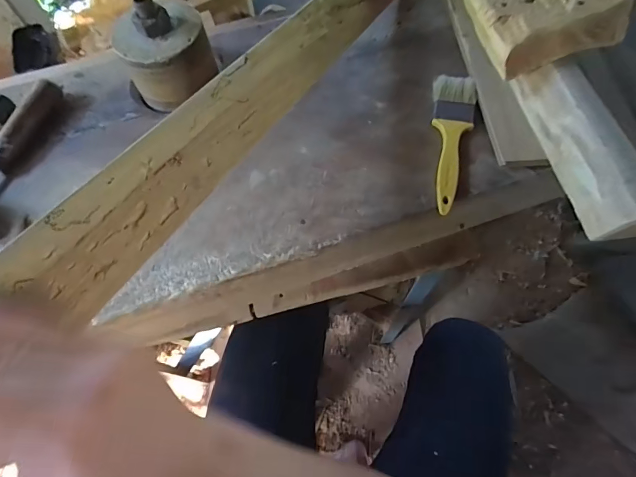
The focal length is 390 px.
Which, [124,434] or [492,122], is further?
[492,122]

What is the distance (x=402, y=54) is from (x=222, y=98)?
281 mm

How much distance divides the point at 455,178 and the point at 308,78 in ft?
0.600

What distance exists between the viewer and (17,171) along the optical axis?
0.454 meters

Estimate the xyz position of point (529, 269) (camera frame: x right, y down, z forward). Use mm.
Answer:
(630, 91, 1167)

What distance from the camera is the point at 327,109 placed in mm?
462

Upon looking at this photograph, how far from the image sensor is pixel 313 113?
0.460 meters

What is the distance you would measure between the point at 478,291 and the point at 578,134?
826 millimetres

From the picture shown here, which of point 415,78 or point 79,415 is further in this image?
point 415,78

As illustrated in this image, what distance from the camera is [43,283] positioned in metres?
0.229

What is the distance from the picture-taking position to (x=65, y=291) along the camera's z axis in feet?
0.773

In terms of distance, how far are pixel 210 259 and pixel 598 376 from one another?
1.111m

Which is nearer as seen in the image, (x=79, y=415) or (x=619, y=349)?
(x=79, y=415)

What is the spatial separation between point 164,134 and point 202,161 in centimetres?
3.4

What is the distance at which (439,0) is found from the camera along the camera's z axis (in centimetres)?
53.8

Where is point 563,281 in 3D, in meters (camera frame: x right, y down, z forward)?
(0.710, 0.125, 1.132)

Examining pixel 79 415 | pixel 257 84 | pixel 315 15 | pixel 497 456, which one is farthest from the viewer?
pixel 497 456

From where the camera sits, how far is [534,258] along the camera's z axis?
1176 mm

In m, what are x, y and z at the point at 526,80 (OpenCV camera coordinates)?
(0.227, -0.172, 0.426)

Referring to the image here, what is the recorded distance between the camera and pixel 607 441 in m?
0.865

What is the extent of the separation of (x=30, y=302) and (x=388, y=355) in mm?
933

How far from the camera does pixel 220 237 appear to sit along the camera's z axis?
0.404 meters

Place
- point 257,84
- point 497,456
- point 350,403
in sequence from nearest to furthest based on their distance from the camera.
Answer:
point 257,84, point 497,456, point 350,403
